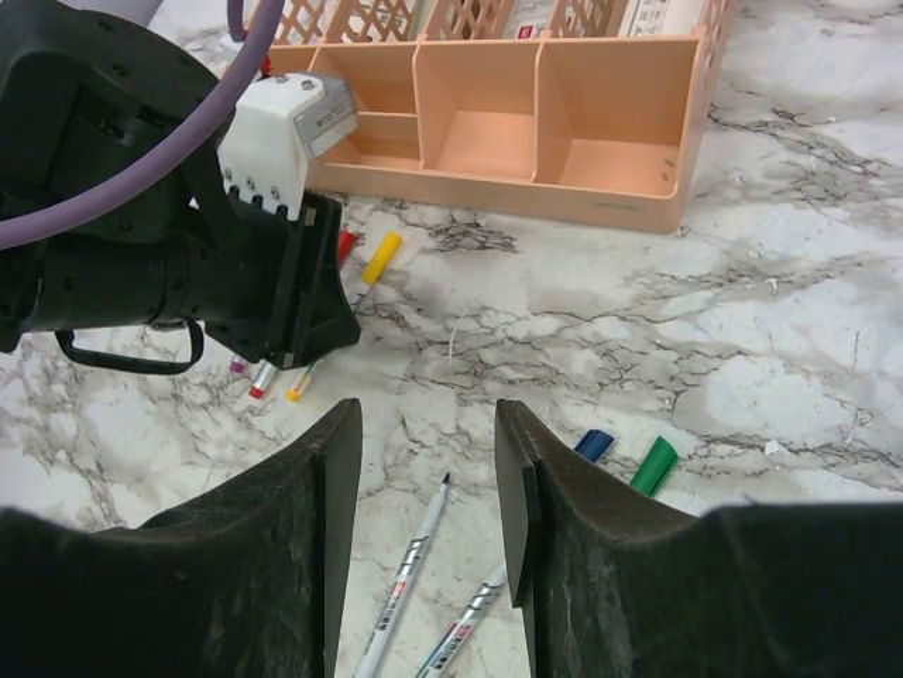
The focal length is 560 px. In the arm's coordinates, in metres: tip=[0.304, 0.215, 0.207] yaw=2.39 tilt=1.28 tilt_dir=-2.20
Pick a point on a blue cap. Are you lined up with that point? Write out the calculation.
Blue cap: pixel (597, 441)
Spot straight below the gripper: (565, 488)
Error right in the picture ≈ 0.022 m
Error up in the picture ≈ 0.023 m
Picture right, in the arm's axes = (cos(yaw), sin(yaw)) = (cos(2.39), sin(2.39)) = (-0.731, 0.683)
Picture up, in the arm's axes = (-sin(yaw), cos(yaw)) = (-0.683, -0.731)
Move = error right · picture right + error up · picture up = 0.022 · (-0.731, 0.683) + 0.023 · (-0.683, -0.731) = (-0.032, -0.002) m
Target = tip + move = (0.304, 0.215) + (-0.032, -0.002) = (0.272, 0.213) m
Length of the move = √((-0.032)² + (-0.002)²) = 0.032 m
Lined up (within 0.02 m)? 0.032 ≥ 0.02, so no
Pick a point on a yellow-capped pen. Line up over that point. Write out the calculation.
Yellow-capped pen: pixel (390, 243)
Spot straight below the gripper: (565, 488)
Error right in the picture ≈ -0.109 m
Error up in the picture ≈ 0.175 m
Picture right, in the arm's axes = (cos(yaw), sin(yaw)) = (cos(2.39), sin(2.39)) = (-0.731, 0.683)
Picture up, in the arm's axes = (-sin(yaw), cos(yaw)) = (-0.683, -0.731)
Move = error right · picture right + error up · picture up = -0.109 · (-0.731, 0.683) + 0.175 · (-0.683, -0.731) = (-0.040, -0.202) m
Target = tip + move = (0.304, 0.215) + (-0.040, -0.202) = (0.264, 0.013) m
Length of the move = √((-0.040)² + (-0.202)²) = 0.206 m
Already lined up (within 0.02 m)? 0.206 ≥ 0.02, so no
